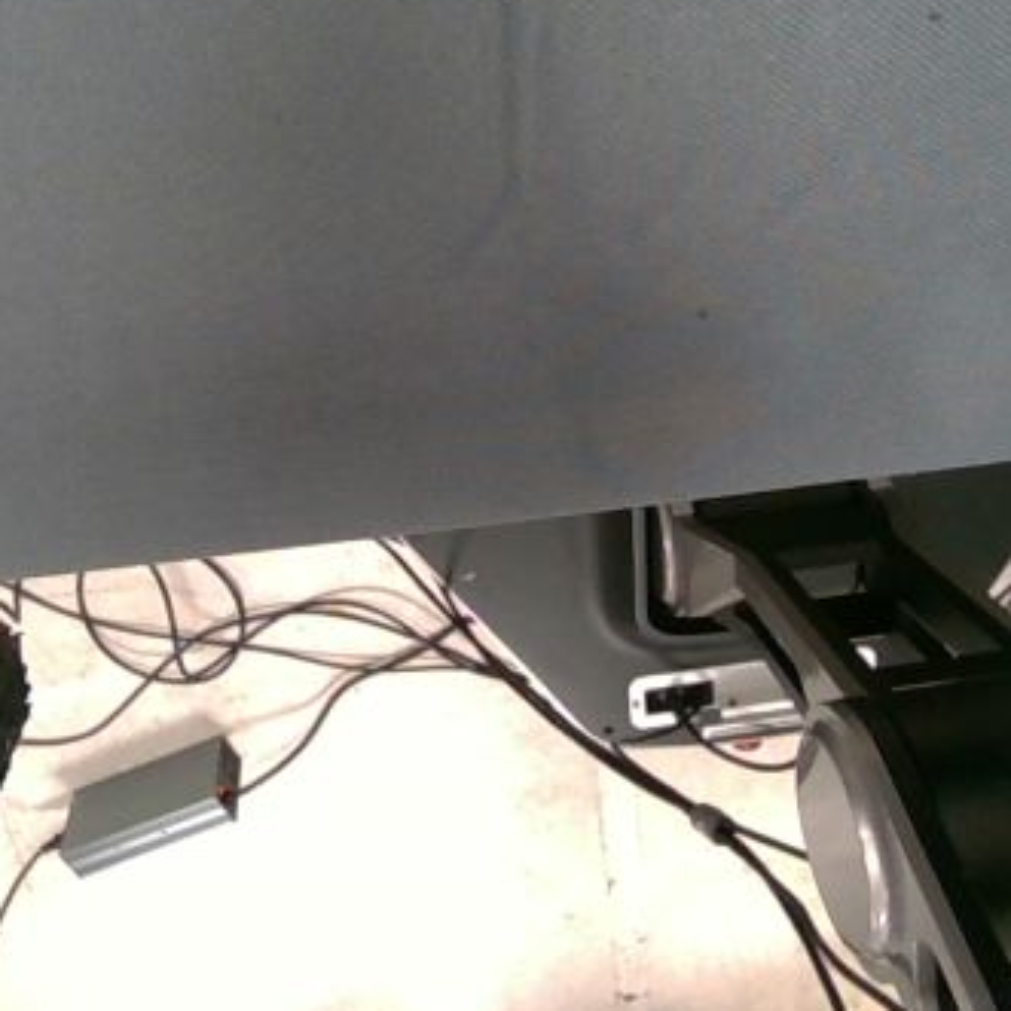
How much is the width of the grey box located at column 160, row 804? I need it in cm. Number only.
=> 9
